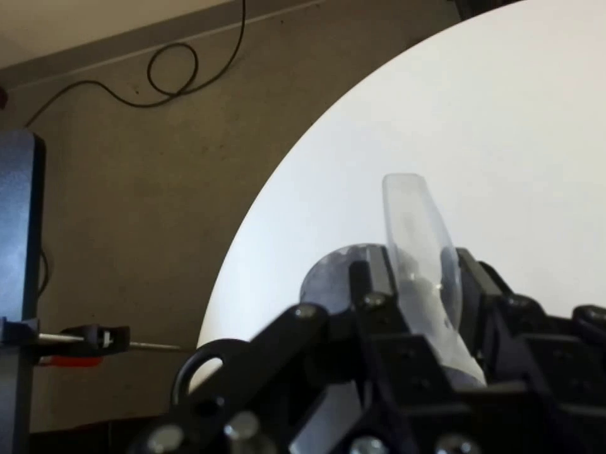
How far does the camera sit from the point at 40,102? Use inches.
66.4 in
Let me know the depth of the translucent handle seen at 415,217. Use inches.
7.2 in
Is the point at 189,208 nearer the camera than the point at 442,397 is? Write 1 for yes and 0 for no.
0
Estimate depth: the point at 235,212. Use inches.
53.5 in
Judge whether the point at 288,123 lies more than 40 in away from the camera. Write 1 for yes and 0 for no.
1
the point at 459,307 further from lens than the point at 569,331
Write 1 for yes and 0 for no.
1
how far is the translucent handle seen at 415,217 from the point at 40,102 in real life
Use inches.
72.3 in
